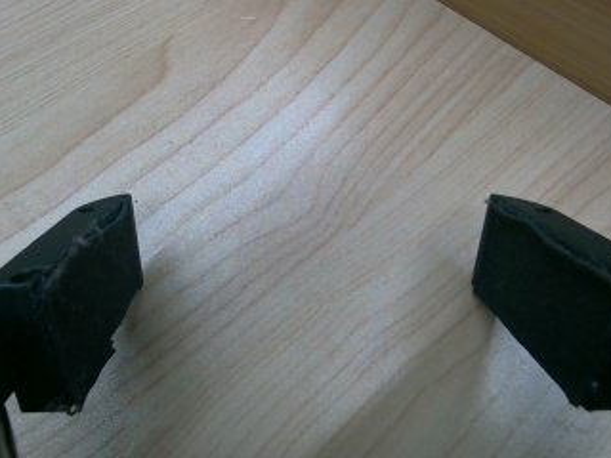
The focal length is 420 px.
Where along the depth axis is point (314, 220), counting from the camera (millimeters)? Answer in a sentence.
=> The depth of point (314, 220) is 107 millimeters.
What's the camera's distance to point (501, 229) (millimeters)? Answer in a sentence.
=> The depth of point (501, 229) is 84 millimeters.
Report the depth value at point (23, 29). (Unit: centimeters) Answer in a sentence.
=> In this image, the depth of point (23, 29) is roughly 12.9 centimeters.
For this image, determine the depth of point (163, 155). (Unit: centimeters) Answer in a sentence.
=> In camera coordinates, point (163, 155) has a depth of 11.2 centimeters.
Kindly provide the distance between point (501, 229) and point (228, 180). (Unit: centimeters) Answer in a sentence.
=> In the real scene, point (501, 229) and point (228, 180) are separated by 6.6 centimeters, point to point.
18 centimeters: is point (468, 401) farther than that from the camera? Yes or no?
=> No
